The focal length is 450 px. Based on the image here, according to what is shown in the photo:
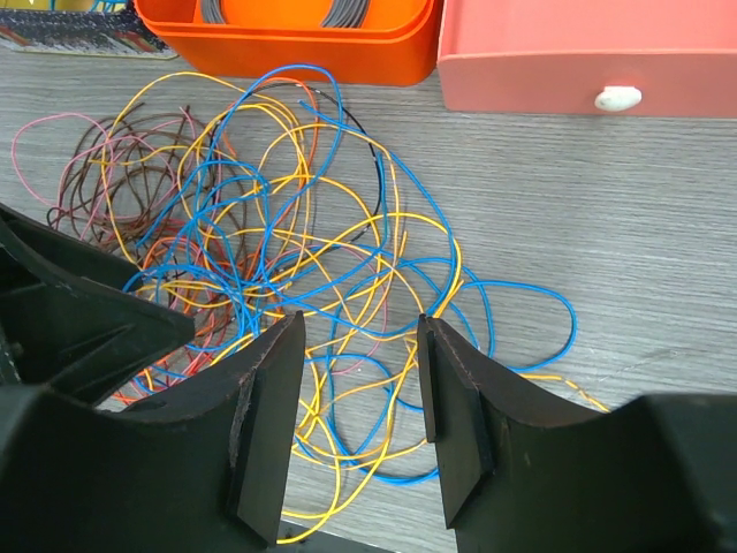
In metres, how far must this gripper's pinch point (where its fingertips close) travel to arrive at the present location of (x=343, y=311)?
0.141

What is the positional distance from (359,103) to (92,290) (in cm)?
20.0

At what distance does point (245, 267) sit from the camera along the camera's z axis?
11.98 inches

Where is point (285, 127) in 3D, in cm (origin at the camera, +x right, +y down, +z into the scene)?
(-5.6, -9.7, 29.5)

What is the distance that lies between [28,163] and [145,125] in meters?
0.110

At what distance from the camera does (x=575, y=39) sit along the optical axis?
0.267 metres

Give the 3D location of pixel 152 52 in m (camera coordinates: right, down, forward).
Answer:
(-0.158, -0.162, 0.324)

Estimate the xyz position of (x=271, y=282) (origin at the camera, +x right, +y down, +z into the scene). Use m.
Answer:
(-0.062, 0.004, 0.284)

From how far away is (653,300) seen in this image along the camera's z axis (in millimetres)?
253

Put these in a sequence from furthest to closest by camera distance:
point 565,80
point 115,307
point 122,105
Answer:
point 122,105, point 565,80, point 115,307

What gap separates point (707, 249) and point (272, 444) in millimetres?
261

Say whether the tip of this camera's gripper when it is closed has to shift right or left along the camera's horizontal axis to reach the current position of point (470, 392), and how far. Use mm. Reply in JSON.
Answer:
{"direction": "right", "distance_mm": 22}

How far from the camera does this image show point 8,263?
5.82 inches

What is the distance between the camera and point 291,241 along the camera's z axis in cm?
29.5

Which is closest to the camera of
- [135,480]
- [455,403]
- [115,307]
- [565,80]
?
[135,480]

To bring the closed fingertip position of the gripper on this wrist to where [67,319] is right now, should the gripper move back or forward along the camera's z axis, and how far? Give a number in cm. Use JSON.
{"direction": "forward", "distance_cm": 2.2}

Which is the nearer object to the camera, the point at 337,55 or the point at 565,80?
the point at 565,80

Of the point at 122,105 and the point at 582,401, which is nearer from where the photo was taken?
the point at 582,401

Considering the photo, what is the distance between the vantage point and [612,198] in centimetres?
26.1

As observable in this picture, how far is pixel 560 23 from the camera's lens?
27.0 cm

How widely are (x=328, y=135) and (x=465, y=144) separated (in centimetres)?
9.0

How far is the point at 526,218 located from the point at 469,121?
0.071 metres

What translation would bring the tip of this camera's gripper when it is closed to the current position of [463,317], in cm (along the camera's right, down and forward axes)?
(5.9, 0.7, 12.4)

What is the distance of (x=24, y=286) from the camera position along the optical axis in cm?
15.5

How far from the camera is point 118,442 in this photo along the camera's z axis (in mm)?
47

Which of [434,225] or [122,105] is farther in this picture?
[122,105]

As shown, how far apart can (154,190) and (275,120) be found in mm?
104
